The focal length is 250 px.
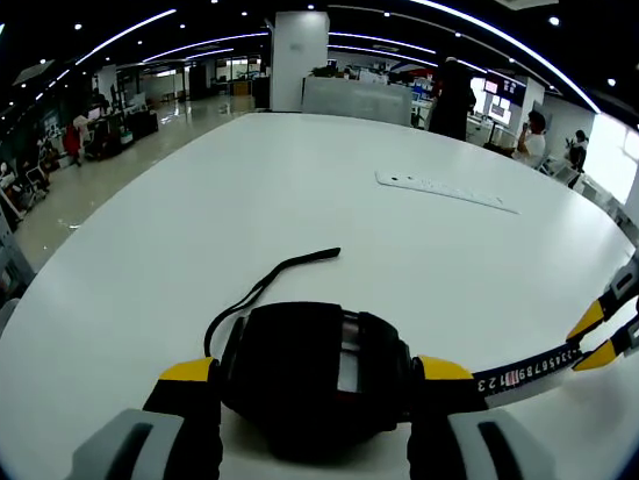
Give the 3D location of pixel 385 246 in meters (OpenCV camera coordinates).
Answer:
(0.071, 0.007, 0.261)

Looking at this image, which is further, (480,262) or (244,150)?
(244,150)

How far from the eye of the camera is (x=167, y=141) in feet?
9.955

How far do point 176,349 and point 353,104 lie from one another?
1028mm

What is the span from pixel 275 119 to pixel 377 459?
920 millimetres

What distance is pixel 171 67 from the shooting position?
3935 millimetres

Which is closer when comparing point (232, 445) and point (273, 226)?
point (232, 445)

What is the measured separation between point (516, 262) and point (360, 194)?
25.0 centimetres

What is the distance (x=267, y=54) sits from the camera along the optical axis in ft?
13.631

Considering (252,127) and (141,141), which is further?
(141,141)

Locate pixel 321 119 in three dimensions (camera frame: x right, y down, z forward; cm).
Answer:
(0.5, -44.5, 82.8)

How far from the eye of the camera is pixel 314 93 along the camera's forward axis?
89.9 centimetres

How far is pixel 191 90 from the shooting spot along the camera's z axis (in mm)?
4568

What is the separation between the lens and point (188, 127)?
3399 millimetres

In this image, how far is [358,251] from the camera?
0.253 metres

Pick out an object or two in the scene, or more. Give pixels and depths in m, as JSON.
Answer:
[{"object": "black tape measure case", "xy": [314, 366], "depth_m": 0.082}]

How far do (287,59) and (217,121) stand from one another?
1882 mm

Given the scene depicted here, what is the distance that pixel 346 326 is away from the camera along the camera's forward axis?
9.6cm
